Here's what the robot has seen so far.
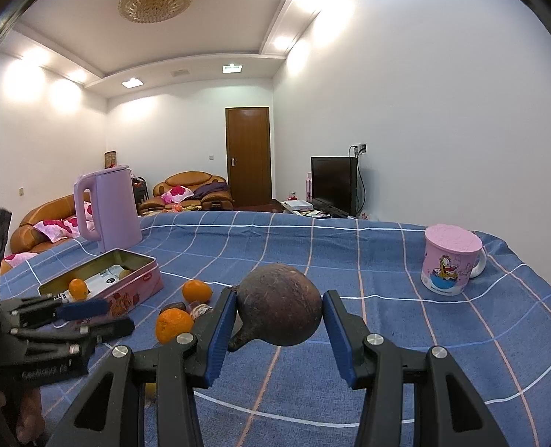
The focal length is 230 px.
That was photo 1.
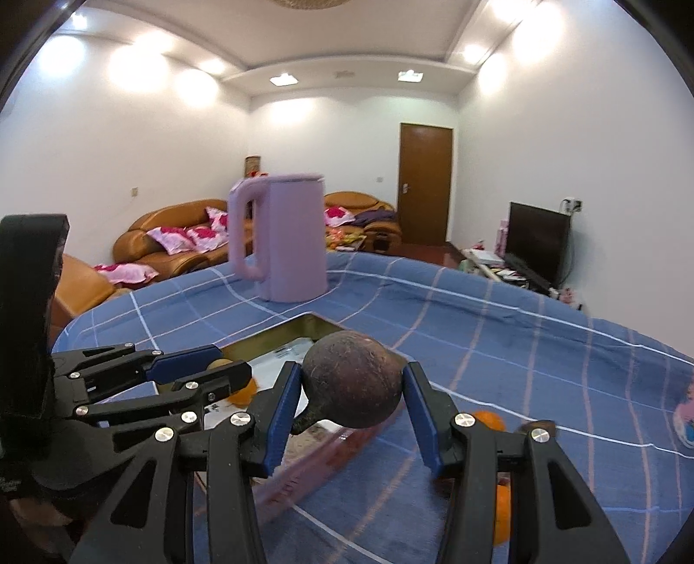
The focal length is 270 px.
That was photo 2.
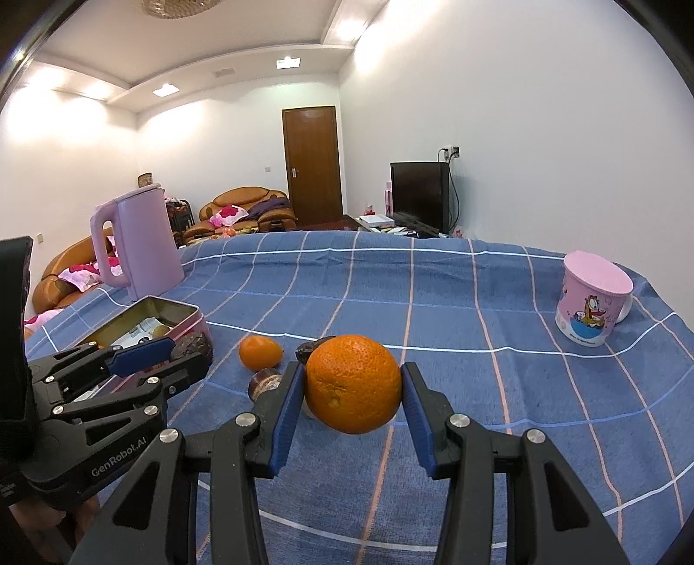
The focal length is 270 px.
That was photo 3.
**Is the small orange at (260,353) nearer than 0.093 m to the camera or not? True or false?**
false

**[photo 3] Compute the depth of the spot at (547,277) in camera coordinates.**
Around 0.30 m.

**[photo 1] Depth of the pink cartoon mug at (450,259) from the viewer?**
That's 0.24 m.

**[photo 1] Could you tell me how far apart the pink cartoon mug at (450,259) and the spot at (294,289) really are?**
It's about 0.27 m.

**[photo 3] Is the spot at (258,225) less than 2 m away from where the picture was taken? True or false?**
false

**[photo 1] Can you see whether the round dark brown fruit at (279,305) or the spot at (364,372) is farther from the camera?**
the round dark brown fruit at (279,305)

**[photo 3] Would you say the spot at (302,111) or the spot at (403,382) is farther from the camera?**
That would be the spot at (302,111).

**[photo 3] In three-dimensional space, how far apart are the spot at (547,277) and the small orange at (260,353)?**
0.38 m

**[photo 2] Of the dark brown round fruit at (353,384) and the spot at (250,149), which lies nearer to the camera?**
Going with the dark brown round fruit at (353,384).

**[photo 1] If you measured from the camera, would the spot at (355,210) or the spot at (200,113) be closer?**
It's the spot at (355,210).

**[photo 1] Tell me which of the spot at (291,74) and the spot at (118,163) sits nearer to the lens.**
The spot at (291,74).

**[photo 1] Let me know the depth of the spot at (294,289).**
Depth: 0.11 m.

